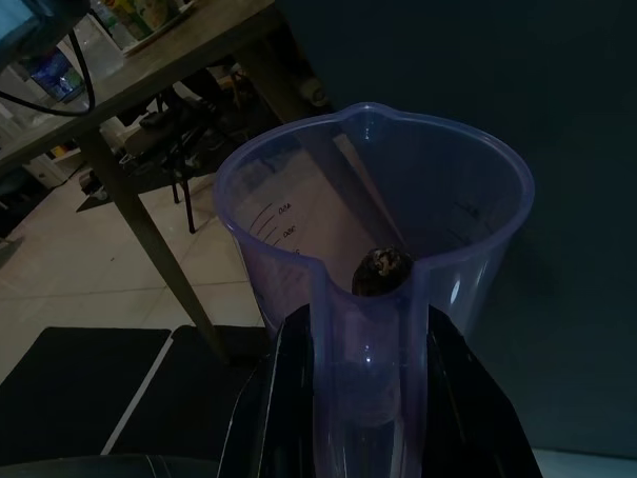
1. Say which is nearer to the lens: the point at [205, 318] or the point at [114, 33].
The point at [114, 33].
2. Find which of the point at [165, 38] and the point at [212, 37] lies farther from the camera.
The point at [165, 38].
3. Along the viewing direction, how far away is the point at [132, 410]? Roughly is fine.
47in.
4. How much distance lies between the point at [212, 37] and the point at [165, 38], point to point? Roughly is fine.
13in.
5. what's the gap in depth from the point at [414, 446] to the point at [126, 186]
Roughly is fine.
31in.
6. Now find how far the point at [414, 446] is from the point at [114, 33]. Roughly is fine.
41in.
